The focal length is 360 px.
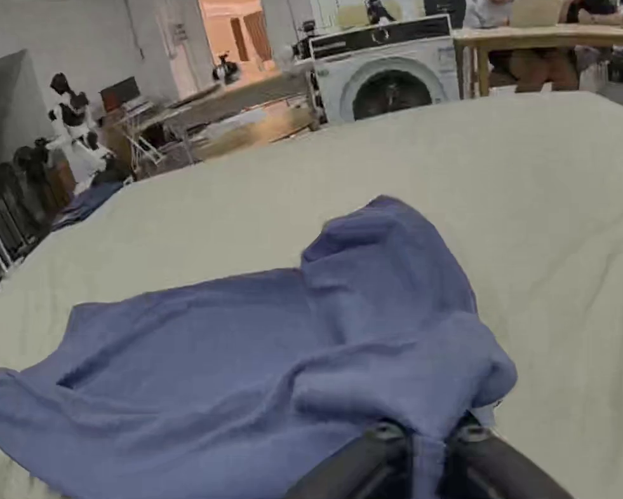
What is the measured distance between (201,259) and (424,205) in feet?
1.232

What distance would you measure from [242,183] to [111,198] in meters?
0.715

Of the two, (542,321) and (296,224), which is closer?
(542,321)

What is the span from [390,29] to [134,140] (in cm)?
426.8

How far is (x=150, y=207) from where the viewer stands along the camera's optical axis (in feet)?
3.206

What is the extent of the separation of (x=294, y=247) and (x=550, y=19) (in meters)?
1.952

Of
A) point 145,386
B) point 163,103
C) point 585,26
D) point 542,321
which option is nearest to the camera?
point 542,321

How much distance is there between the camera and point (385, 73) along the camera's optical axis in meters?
1.383

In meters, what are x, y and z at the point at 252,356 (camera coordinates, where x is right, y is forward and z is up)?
(-0.063, 0.356, -0.105)

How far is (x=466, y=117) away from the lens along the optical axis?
0.837 m

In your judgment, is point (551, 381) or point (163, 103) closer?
point (551, 381)

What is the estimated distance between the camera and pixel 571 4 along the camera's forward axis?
1466 mm

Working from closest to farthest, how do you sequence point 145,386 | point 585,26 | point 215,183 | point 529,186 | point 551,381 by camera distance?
point 551,381, point 145,386, point 529,186, point 215,183, point 585,26

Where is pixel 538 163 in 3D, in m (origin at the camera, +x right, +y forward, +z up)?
(0.390, 0.534, 0.159)

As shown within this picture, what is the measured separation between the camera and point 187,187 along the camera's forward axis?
1.025m

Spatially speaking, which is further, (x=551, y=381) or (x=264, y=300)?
(x=264, y=300)

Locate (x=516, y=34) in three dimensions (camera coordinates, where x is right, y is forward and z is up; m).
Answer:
(0.767, 1.133, 0.905)

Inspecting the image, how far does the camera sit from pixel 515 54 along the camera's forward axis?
5.137 ft

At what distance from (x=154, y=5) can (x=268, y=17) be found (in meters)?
1.990

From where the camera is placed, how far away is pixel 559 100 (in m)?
0.813

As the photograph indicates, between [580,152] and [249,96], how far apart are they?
1452 mm

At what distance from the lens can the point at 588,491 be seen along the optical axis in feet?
0.500

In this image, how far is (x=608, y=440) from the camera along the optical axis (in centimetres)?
17.2
